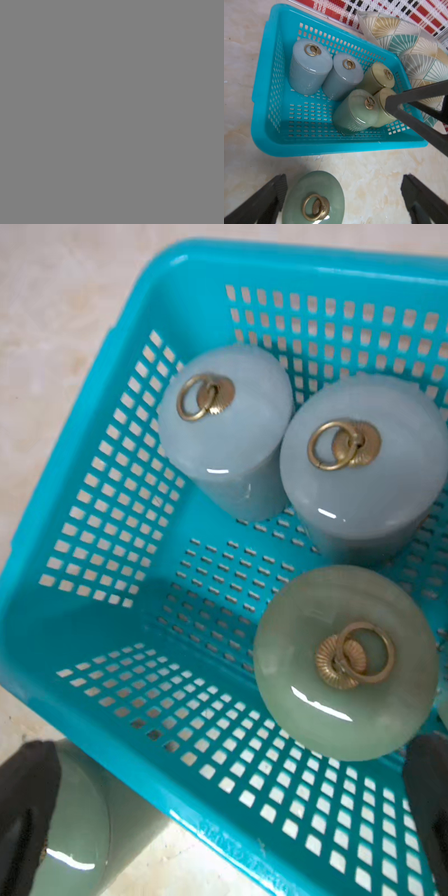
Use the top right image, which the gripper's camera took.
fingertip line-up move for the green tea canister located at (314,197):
Left: 3.5 cm, down: 6.8 cm
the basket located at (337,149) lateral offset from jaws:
Left: 0.8 cm
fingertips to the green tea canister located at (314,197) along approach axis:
2.9 cm
